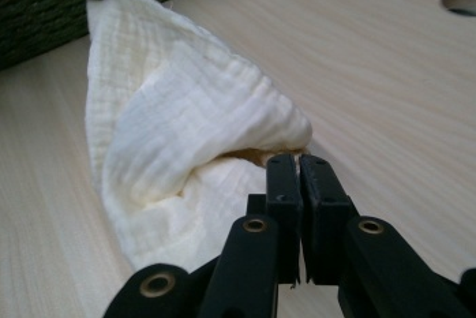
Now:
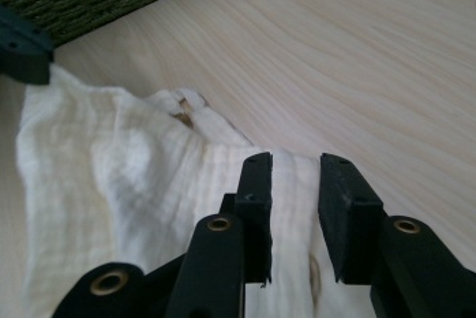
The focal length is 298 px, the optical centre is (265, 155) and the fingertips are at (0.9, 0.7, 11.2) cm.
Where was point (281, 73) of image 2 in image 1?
[283, 52]
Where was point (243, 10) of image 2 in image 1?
[248, 6]
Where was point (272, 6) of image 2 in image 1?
[272, 2]
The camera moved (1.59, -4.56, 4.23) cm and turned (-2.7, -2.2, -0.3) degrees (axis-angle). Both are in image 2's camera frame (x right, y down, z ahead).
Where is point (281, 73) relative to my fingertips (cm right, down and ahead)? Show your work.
Match in image 1: (283, 52)
Lens distortion: small
Corrected for the turn = (283, 52) rotated by (2.7, 2.2, 0.3) degrees = (296, 36)
Shift in y = 36 − 73 = -37 px
Pixels from centre = 36 − 155 = -119 px
Depth = (focal length × move down − pixels from centre × move ahead) ÷ shift = (298 × (-4.56) − (-119) × 4.23) ÷ (-37) = (-1358.88 − (-503.37)) ÷ (-37) = -855.51 ÷ (-37) = 23.1 cm
Right of the camera = (x − centre x) × depth ÷ focal length = (281 − 265) × 23.1 ÷ 298 = 1.2 cm
Down from the camera = (y − centre y) × depth ÷ focal length = (73 − 155) × 23.1 ÷ 298 = -6.4 cm
From the fingertips = (right, down, depth) − fingertips = (1.2, -6.4, 23.1) − (0.9, 0.7, 11.2) = (0.3, -7.1, 11.9) cm
Between the fingers? no
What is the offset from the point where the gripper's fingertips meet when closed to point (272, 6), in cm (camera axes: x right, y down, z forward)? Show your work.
Match in image 1: (272, 2)
Lens distortion: small
Corrected for the turn = (272, 2) rotated by (2.7, 2.2, 0.3) degrees = (285, -16)
Shift in y = -16 − 6 = -22 px
Pixels from centre = -16 − 155 = -171 px
Depth = (focal length × move down − pixels from centre × move ahead) ÷ shift = (298 × (-4.56) − (-171) × 4.23) ÷ (-22) = (-1358.88 − (-723.33)) ÷ (-22) = -635.55 ÷ (-22) = 28.9 cm
Right of the camera = (x − centre x) × depth ÷ focal length = (272 − 265) × 28.9 ÷ 298 = 0.7 cm
Down from the camera = (y − centre y) × depth ÷ focal length = (6 − 155) × 28.9 ÷ 298 = -14.4 cm
From the fingertips = (right, down, depth) − fingertips = (0.7, -14.4, 28.9) − (0.9, 0.7, 11.2) = (-0.2, -15.1, 17.7) cm
Between the fingers? no
